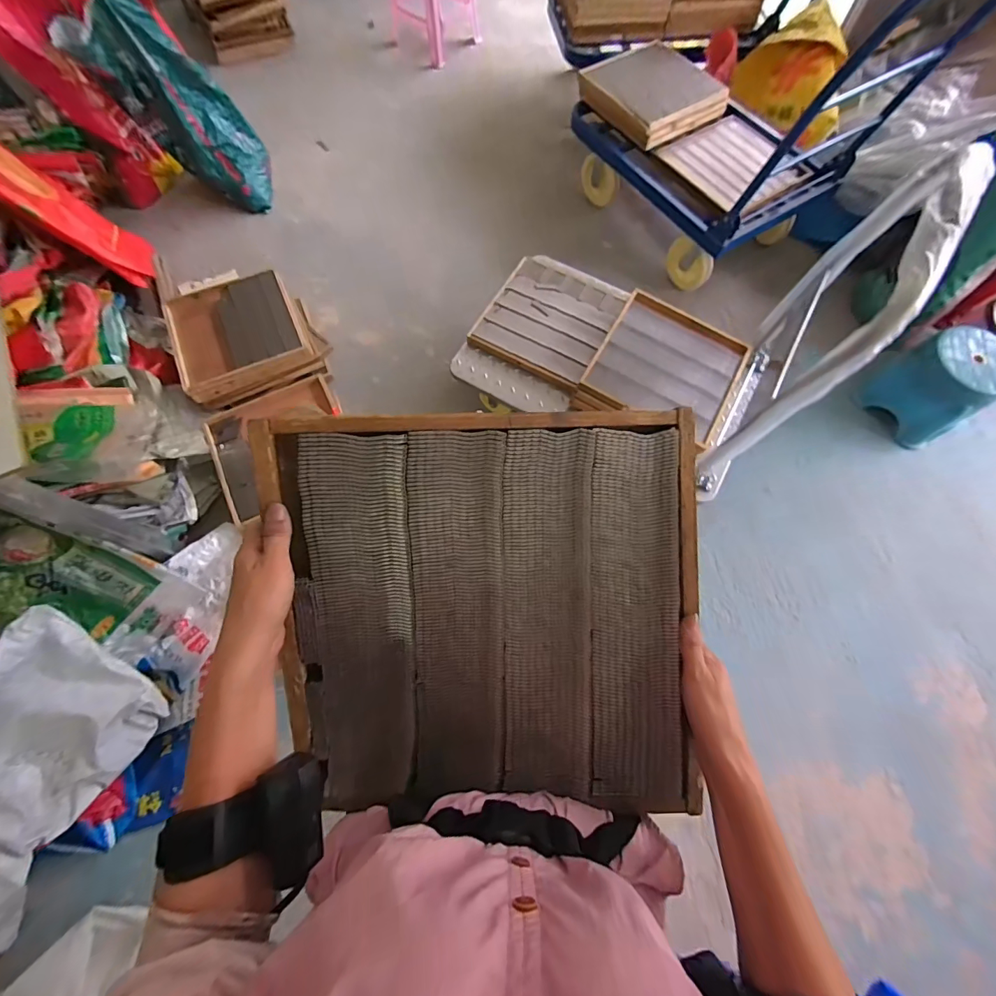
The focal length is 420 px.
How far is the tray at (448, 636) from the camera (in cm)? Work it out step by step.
Edge pixels: (259, 508), (697, 508)
Real span ≈ 41.5 cm
Span in pixels = 697 - 259 = 438 px
Depth = focal length × real span / span in pixels = 420 × 41.5 / 438 = 39.8 cm
